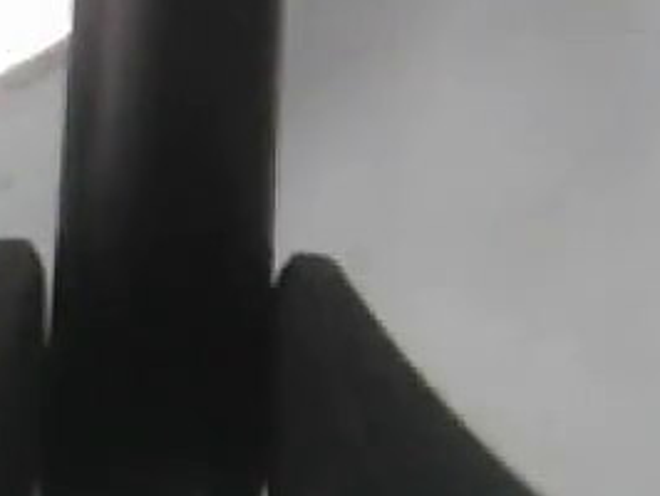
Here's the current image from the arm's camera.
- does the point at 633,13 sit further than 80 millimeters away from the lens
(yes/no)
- Yes.
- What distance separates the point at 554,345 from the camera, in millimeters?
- That's 191 millimeters.
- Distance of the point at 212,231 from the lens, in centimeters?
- Roughly 11.1 centimeters.
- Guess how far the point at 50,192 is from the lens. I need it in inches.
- The point at 50,192 sits about 6.7 inches away.
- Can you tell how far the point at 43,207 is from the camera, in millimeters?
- It's 171 millimeters away.
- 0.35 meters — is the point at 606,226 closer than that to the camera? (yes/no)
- Yes.
